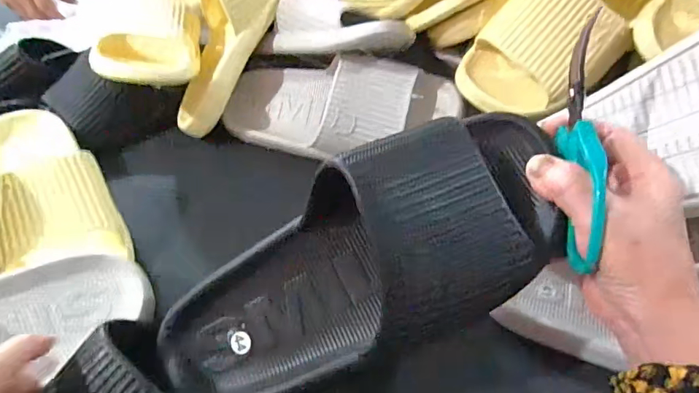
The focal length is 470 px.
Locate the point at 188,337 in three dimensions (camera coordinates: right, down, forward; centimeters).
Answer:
(-10.0, 8.7, 29.3)

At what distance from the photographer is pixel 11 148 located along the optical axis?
0.452 metres

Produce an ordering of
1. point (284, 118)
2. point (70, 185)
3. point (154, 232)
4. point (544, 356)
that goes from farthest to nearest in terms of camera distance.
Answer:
1. point (284, 118)
2. point (154, 232)
3. point (70, 185)
4. point (544, 356)

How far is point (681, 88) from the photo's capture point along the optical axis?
0.309 meters

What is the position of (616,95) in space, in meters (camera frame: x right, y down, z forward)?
(0.194, -0.073, 0.343)

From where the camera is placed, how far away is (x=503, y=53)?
43.8 centimetres

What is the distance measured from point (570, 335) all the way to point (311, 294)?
0.180m

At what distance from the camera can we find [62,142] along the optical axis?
48.0cm

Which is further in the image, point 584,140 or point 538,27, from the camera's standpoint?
point 538,27

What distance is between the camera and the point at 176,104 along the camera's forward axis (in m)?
0.569

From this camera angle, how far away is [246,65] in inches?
19.85

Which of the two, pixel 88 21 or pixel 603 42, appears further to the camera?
pixel 88 21

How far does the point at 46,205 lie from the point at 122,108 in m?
0.199

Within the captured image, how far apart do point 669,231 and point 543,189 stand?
2.52 inches

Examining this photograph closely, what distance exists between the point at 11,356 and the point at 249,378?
0.420ft

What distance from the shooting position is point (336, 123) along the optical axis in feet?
1.496

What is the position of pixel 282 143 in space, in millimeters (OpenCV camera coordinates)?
(-72, -57, 511)

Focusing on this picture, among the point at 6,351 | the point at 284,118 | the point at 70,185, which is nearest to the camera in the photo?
the point at 6,351

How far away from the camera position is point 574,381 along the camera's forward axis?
0.318 meters

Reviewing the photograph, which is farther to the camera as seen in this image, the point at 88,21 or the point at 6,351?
the point at 88,21

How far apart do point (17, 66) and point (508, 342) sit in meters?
0.633

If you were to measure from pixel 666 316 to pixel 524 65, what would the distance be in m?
0.266

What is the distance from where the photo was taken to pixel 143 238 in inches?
16.79
